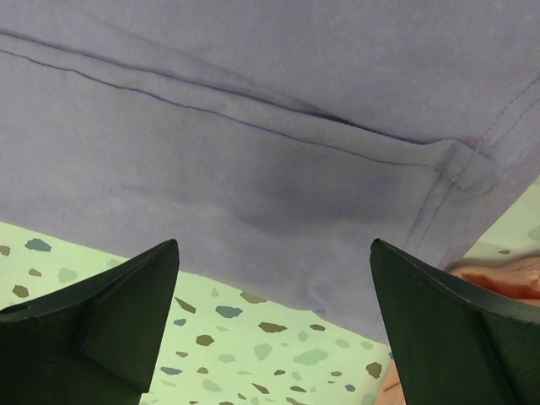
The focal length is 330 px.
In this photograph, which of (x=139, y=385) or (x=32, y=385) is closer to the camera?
(x=32, y=385)

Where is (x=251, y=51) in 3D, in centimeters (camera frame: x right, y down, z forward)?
(-1.1, -6.5, 13.6)

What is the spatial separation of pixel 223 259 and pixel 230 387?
0.14 metres

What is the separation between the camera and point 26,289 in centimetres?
24.7

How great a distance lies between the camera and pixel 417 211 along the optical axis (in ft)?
0.54

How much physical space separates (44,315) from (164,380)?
0.862 ft

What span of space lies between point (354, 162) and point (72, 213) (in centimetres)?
16.8

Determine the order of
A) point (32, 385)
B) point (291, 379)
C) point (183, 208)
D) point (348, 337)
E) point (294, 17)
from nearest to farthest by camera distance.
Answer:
point (32, 385)
point (294, 17)
point (183, 208)
point (348, 337)
point (291, 379)

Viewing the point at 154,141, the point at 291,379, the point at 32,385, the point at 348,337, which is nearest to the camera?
the point at 32,385

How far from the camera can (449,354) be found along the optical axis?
0.08 metres

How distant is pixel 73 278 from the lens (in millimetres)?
231

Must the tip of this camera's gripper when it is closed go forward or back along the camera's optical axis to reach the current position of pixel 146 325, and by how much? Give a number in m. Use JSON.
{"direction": "back", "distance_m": 0.038}

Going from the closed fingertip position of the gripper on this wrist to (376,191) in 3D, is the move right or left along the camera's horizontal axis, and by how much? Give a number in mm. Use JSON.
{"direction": "right", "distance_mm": 50}

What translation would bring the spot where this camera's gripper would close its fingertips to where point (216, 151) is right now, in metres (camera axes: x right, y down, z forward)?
(-0.028, -0.046, 0.014)

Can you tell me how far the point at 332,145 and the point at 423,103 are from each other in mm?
42

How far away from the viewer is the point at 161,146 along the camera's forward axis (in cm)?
16.6

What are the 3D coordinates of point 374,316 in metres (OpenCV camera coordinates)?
(0.062, 0.069, 0.210)

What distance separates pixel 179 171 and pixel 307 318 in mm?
125

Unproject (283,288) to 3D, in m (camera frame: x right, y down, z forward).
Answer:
(0.004, 0.050, 0.207)

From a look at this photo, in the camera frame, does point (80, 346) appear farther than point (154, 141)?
No

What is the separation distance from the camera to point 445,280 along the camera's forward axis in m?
0.10

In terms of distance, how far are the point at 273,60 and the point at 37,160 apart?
0.468 ft

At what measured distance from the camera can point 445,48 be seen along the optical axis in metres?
0.13

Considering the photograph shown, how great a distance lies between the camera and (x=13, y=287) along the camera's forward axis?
0.25 m

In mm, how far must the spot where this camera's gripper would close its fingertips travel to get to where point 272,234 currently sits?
36

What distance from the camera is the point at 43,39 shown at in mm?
146

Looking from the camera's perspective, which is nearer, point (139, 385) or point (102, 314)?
point (102, 314)
